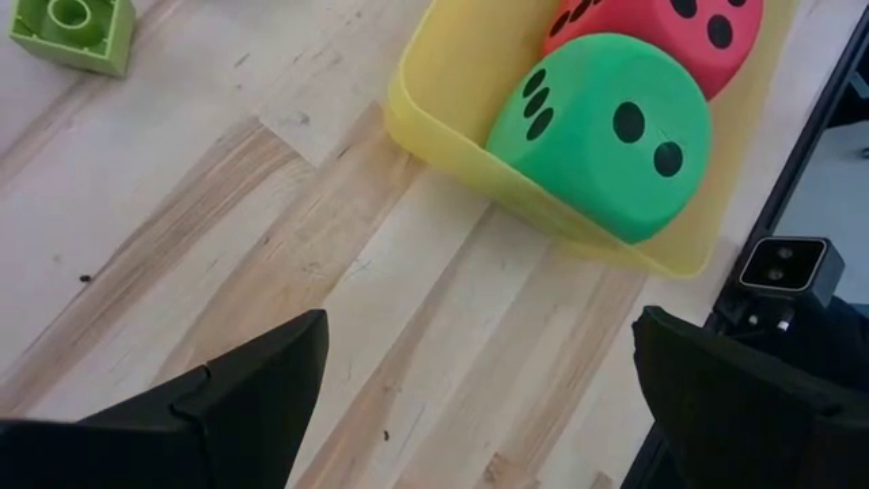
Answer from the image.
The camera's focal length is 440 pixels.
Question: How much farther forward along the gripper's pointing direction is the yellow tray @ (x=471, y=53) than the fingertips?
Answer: approximately 18.2 centimeters

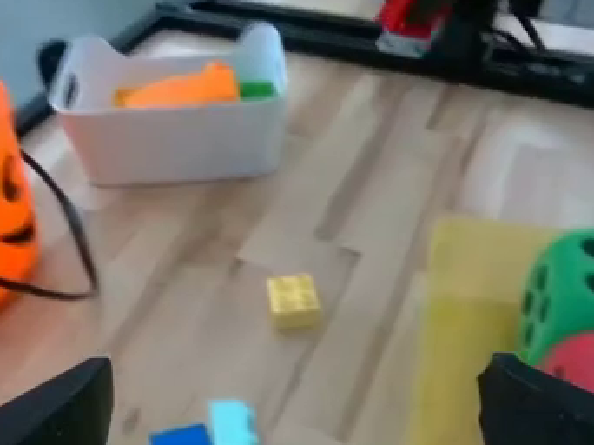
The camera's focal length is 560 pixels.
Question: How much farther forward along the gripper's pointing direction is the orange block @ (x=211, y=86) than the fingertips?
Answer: approximately 41.8 centimeters

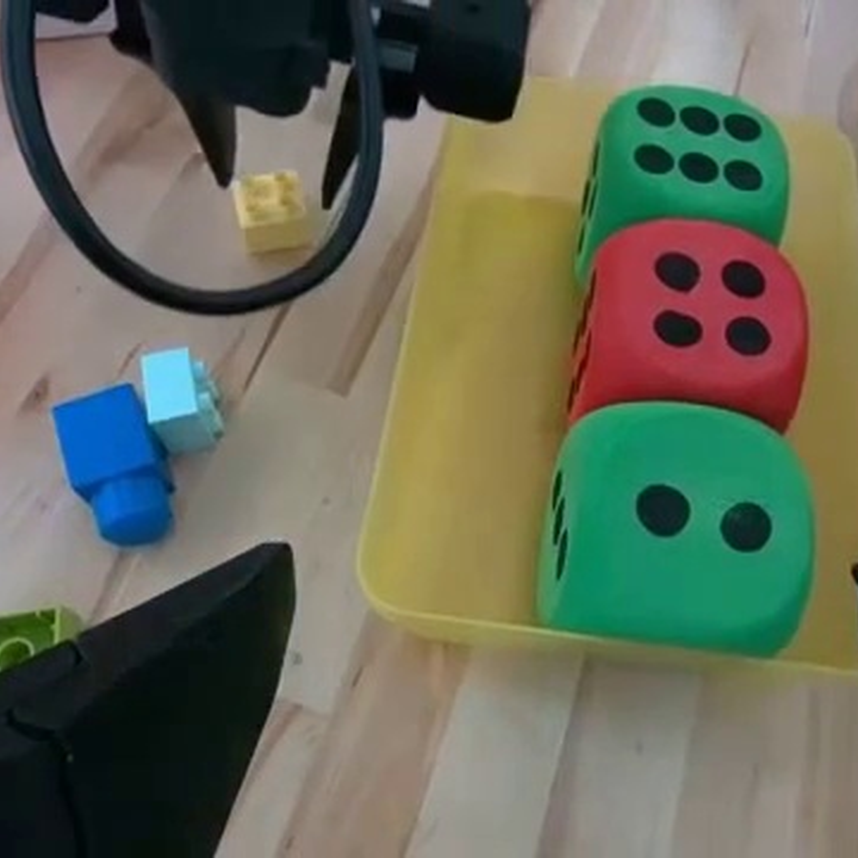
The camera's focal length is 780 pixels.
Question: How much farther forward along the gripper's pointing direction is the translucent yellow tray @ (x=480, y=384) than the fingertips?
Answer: approximately 24.7 centimeters

